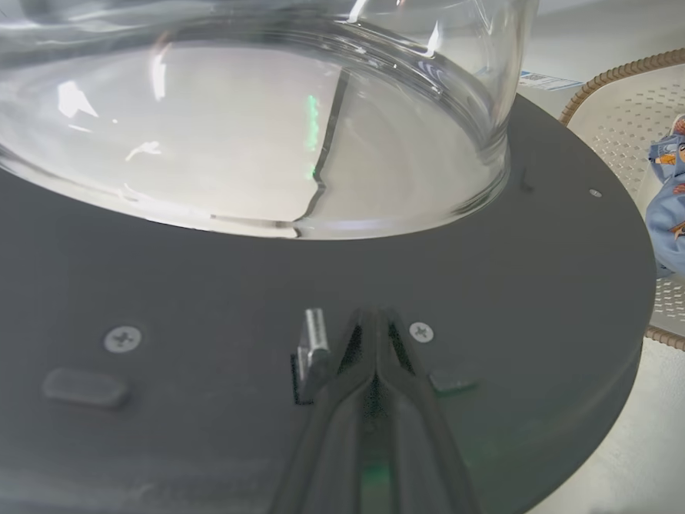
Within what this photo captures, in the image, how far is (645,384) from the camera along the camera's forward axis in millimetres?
442

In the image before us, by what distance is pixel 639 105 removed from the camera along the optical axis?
0.371 meters

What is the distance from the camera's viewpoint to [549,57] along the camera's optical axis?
391mm

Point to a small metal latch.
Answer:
(314, 345)

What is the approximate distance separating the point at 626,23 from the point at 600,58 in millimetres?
111

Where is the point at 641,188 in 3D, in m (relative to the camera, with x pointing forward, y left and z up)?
(0.433, -0.357, 0.082)

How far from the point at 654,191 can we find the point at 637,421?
283 mm

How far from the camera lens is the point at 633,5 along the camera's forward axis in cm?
24.8

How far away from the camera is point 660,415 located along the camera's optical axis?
42.2 centimetres

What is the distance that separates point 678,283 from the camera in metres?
0.365

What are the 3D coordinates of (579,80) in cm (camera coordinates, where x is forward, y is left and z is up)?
(47.9, -31.0, 23.2)

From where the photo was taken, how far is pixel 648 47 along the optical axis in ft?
1.042

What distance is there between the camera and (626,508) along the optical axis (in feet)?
1.436
